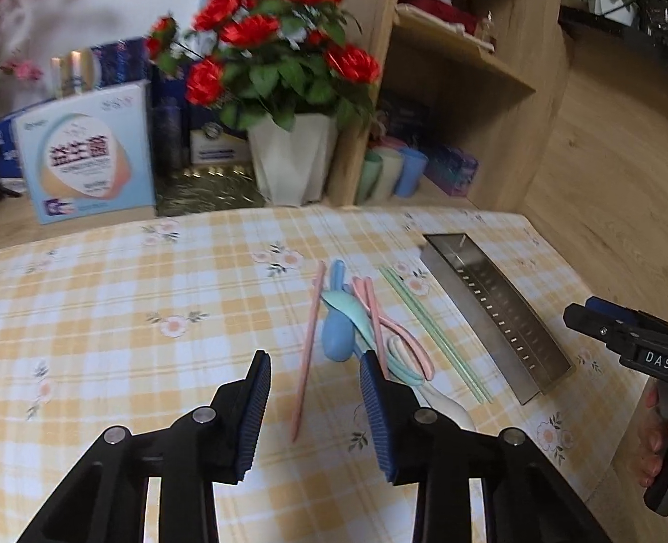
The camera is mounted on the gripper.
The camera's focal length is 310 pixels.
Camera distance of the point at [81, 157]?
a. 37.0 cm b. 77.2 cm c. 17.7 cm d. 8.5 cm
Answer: a
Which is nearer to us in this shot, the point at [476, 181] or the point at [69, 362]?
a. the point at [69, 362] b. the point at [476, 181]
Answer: a
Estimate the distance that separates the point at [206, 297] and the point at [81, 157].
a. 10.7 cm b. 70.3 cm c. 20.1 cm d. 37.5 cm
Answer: d
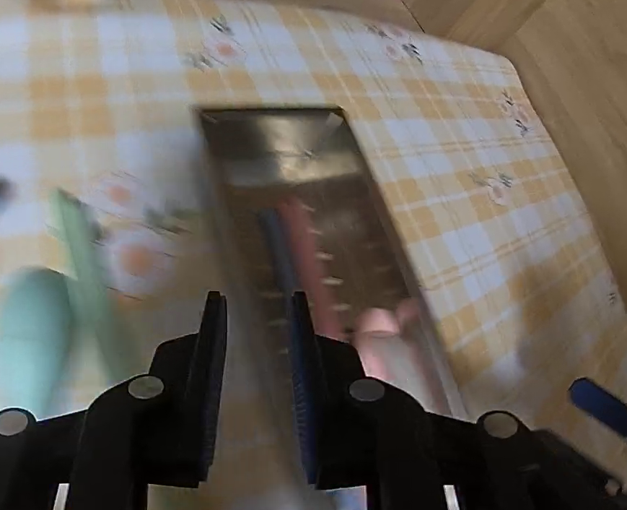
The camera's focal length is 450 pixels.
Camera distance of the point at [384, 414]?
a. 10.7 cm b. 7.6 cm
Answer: b
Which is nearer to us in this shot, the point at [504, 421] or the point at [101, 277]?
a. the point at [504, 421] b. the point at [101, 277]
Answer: a
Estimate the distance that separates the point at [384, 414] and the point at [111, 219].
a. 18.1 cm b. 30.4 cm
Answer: a
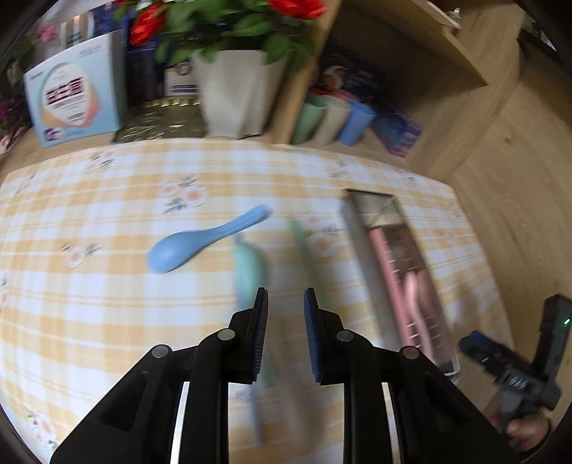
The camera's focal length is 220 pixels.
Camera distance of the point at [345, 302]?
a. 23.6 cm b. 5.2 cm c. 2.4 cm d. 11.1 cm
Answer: a
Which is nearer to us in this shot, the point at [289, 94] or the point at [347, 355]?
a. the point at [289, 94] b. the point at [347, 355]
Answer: b
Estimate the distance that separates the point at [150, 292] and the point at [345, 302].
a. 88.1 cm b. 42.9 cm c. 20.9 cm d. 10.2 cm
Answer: c
